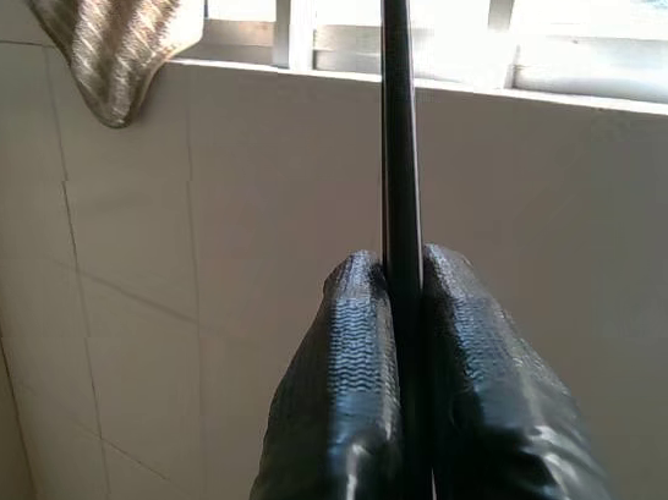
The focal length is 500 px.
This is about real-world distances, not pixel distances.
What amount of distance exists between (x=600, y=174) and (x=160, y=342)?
0.424 m

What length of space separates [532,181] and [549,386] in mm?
216

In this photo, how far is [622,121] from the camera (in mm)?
224

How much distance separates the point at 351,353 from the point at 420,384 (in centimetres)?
1.7

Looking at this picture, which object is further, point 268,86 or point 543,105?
point 268,86

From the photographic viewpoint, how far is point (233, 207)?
0.390m

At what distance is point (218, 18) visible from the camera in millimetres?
441

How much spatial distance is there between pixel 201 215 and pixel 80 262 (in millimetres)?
218

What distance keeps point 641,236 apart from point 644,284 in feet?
0.080

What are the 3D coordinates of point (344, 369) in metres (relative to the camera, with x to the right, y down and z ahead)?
(0.001, 0.015, 0.061)

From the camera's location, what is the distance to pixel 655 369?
0.809 feet

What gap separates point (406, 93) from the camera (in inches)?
3.75

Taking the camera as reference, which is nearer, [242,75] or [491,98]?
[491,98]

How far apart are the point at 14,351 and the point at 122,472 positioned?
248mm

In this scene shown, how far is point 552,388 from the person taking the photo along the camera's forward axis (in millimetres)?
60

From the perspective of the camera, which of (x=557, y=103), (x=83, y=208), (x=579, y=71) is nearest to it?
(x=557, y=103)

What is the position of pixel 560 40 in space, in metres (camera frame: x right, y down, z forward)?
(0.142, -0.131, 0.300)

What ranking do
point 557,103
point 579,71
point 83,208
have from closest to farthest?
point 557,103 < point 579,71 < point 83,208

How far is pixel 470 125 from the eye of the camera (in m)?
0.265

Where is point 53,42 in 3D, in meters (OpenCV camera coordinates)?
(-0.255, -0.190, 0.456)

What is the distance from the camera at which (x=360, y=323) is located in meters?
0.068

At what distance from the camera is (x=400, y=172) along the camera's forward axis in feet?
0.294

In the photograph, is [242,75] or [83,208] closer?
[242,75]
